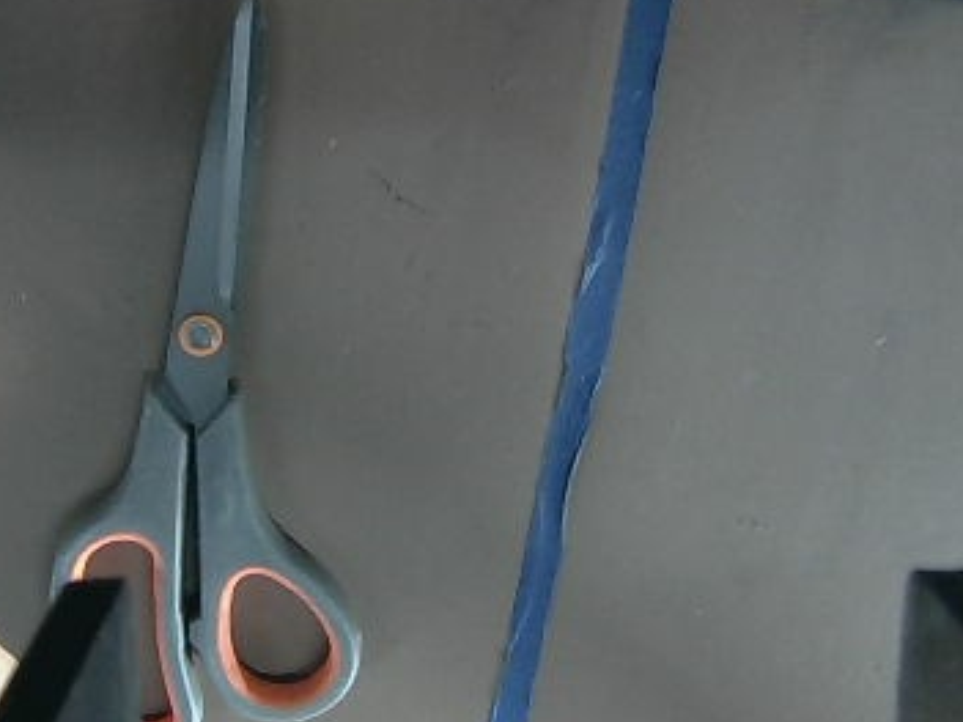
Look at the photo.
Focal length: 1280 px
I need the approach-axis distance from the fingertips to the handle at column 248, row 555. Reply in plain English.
The gripper's remaining advance to be level with the handle at column 248, row 555 is 149 millimeters.
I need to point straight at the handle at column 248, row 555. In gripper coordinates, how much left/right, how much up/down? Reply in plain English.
Aligning the claw with the handle at column 248, row 555 in the gripper's own frame takes 59 millimeters left and 61 millimeters down.
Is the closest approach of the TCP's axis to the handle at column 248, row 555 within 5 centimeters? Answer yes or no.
no
